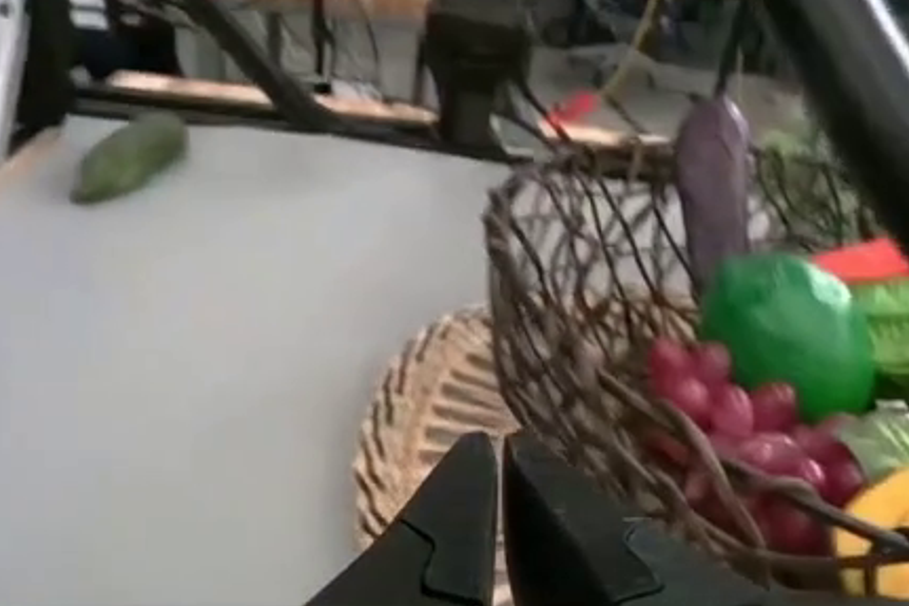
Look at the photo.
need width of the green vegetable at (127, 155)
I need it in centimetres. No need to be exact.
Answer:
5 cm
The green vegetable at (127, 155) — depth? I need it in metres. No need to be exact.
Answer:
0.49 m
